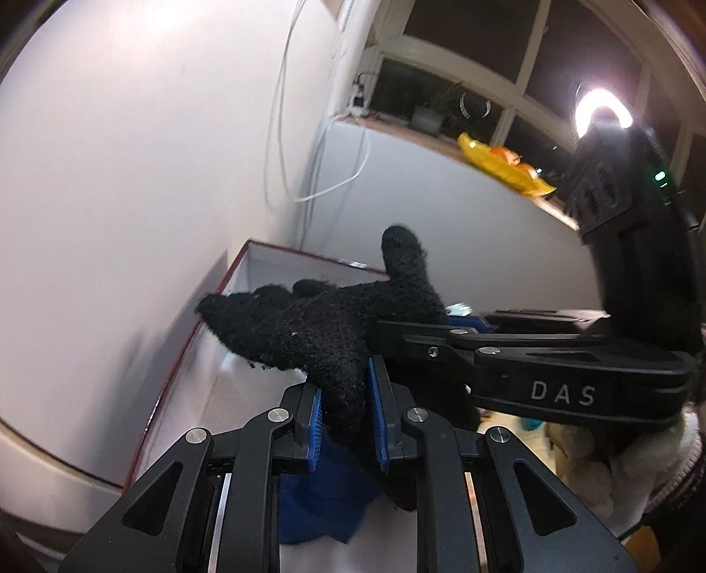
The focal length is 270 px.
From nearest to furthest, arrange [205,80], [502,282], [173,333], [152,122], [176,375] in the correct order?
[152,122]
[205,80]
[176,375]
[173,333]
[502,282]

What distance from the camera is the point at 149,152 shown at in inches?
4.00

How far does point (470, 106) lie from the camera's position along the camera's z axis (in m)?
0.939

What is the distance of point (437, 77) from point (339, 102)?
29.12 inches

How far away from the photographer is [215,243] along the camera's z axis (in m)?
0.227

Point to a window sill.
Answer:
(417, 137)

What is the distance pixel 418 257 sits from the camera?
0.156 metres

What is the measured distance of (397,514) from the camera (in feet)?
0.583

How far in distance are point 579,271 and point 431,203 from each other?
0.534m

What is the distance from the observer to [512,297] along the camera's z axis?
0.697m

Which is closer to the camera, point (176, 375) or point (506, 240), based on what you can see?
point (176, 375)

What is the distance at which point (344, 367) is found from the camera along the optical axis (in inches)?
4.27

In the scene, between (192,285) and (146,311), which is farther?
(192,285)

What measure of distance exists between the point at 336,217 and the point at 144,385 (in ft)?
1.771

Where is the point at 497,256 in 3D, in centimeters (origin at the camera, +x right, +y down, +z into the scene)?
(38.3, -9.8, 62.5)

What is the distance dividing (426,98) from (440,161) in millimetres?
768

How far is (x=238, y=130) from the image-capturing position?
18.8 cm

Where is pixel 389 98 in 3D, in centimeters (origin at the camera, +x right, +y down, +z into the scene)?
(18.2, -88.2, 98.9)
